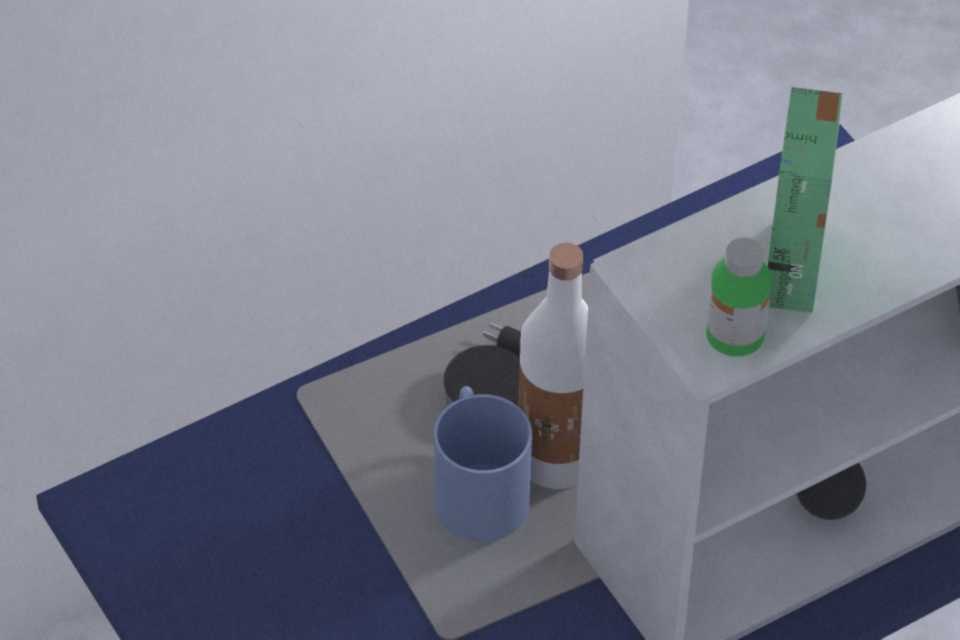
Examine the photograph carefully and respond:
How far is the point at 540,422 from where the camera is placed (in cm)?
293.5

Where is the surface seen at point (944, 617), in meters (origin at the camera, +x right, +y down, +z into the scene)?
(0.550, 0.352, 3.743)

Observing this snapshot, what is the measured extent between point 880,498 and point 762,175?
0.43 m

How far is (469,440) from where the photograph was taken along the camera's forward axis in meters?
2.99

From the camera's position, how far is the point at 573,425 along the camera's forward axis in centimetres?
293.4

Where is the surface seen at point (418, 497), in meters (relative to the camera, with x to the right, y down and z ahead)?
(-0.058, 0.169, 3.002)

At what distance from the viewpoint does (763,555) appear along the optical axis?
295.1 cm

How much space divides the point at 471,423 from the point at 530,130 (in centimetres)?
65.6

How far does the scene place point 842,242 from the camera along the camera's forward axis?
105.11 inches

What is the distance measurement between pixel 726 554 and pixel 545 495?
184 millimetres

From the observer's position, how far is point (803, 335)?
2607 millimetres

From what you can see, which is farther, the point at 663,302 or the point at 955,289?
the point at 955,289

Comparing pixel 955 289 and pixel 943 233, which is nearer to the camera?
pixel 943 233

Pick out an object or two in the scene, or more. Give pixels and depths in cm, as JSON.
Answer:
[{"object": "bottle", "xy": [555, 371], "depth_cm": 286.8}, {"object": "box", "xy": [803, 197], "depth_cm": 251.1}]

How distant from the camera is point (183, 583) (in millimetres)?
2941

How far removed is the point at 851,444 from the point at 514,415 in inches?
13.18

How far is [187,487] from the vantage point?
3.01 metres

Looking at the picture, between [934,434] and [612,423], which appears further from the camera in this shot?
[934,434]
